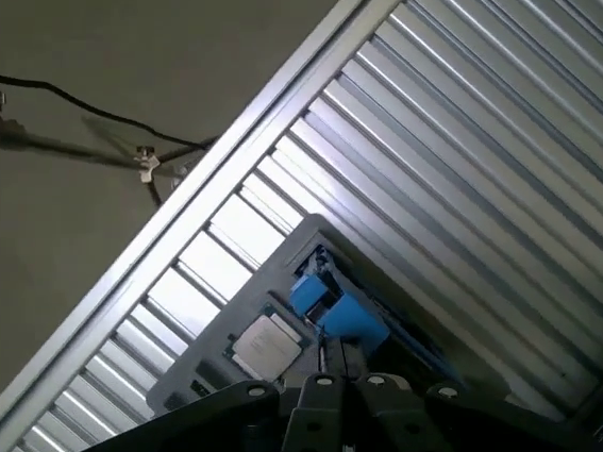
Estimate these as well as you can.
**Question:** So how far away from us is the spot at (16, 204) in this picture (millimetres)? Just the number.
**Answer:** 1159

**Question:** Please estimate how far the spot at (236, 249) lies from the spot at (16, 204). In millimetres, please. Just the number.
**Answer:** 1108

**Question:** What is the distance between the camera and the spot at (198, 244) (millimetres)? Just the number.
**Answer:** 337

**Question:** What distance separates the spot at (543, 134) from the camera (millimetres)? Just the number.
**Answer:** 326

